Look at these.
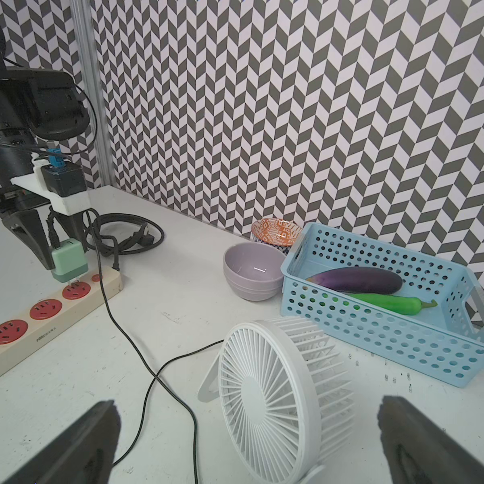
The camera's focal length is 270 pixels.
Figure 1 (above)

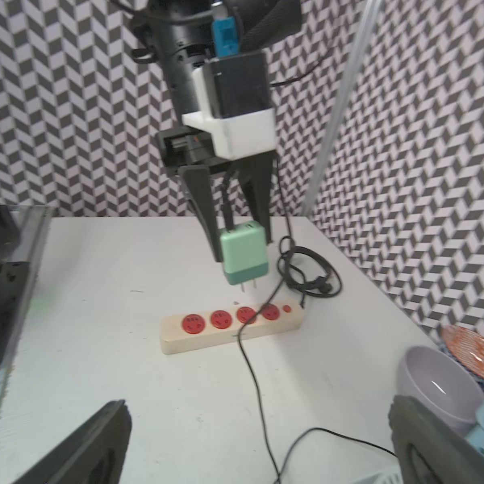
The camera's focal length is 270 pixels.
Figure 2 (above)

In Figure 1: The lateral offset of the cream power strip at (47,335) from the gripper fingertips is 0.24 m left.
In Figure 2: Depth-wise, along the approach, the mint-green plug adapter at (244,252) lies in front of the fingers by 0.12 m.
